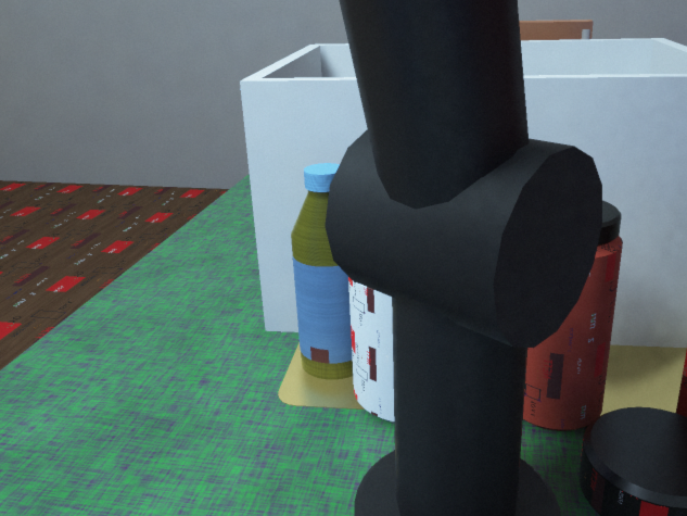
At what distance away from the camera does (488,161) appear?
0.24m

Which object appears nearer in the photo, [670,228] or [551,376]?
[551,376]

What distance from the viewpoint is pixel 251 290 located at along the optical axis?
67.4 centimetres

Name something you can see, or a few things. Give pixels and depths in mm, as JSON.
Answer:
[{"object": "can", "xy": [659, 476], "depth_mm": 360}, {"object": "bottle", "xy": [320, 285], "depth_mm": 489}]

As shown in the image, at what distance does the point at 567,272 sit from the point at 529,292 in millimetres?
30

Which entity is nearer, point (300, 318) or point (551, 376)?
point (551, 376)

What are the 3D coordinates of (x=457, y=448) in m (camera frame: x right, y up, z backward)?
(0.052, -0.086, -0.302)

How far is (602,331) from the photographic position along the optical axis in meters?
0.42

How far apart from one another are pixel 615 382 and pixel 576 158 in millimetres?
301

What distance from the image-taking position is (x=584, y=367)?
1.390 feet

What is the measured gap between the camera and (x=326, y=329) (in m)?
0.50

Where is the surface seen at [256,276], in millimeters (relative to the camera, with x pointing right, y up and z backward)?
(-92, -19, -704)

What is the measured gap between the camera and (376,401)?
0.46 m

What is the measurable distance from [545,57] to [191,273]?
17.52 inches

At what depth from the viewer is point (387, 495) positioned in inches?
14.12

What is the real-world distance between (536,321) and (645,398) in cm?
26.7

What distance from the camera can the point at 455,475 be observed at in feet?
1.01

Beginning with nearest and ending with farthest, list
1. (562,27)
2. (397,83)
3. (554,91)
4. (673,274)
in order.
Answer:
(397,83)
(554,91)
(673,274)
(562,27)
